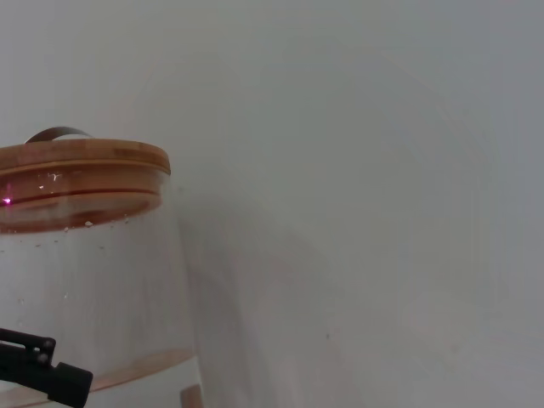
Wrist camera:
Input: Work out how far the spot at (519, 296) is from the spot at (369, 295). Give it in centimeters.
Output: 10.5
Input: Work out how far the spot at (189, 252) is from the spot at (314, 56). Give it in centimeters.
Output: 19.7
Input: Work out how far the spot at (292, 377) is from the spot at (436, 291). Give it in centimeters.
Output: 13.5
Input: what is distance of the spot at (291, 250) to the camera
Give it in centimeters.
Output: 42.2
Input: Depth reading at the spot at (519, 296) (centimeters)?
Output: 36.7
